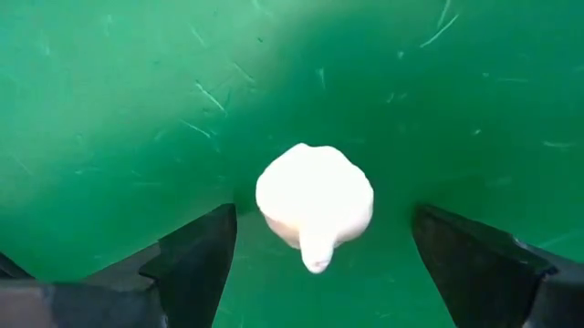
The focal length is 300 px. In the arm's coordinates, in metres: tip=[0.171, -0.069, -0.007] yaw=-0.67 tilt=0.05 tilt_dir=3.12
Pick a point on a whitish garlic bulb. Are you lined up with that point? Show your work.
Whitish garlic bulb: pixel (315, 202)
Going straight down, the gripper lands at: (321, 211)
Offset right in the picture ≈ -0.004 m
Offset up in the picture ≈ 0.018 m
Picture right, in the arm's axes = (cos(yaw), sin(yaw)) = (cos(-0.67), sin(-0.67)) = (0.784, -0.621)
Picture up, in the arm's axes = (-sin(yaw), cos(yaw)) = (0.621, 0.784)
Move = offset right × picture right + offset up × picture up = -0.004 × (0.784, -0.621) + 0.018 × (0.621, 0.784) = (0.008, 0.017) m
New position = tip + move = (0.171, -0.069) + (0.008, 0.017) = (0.179, -0.052) m
Length of the move = √(0.008² + 0.017²) = 0.019 m
Lined up (within 0.02 m)? 0.019 < 0.02, so yes
